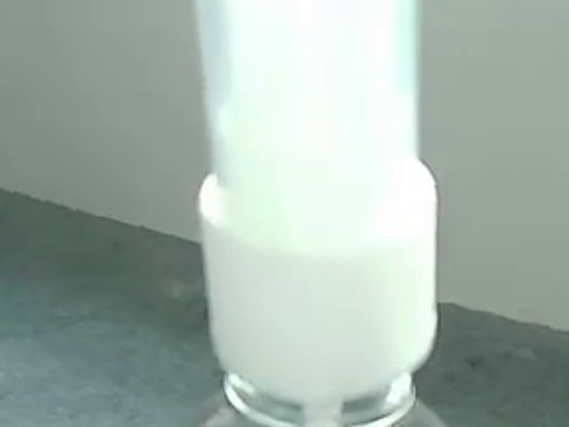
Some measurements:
Depth reading at point column 371, row 284? Use inches. 3.3 inches
What depth does the camera see point column 463, row 213 at? Use inches. 18.7 inches
In this picture, how far from the camera is point column 138, row 424? Use inches. 14.6 inches
Tell me whether point column 422, row 382 is closer to the camera than point column 489, row 305. Reply YES or NO. YES
what's the real distance point column 380, row 22 to point column 373, row 185
Use inches. 0.5 inches
Guess how far point column 373, row 185 is from the lens. Use inches. 3.1 inches
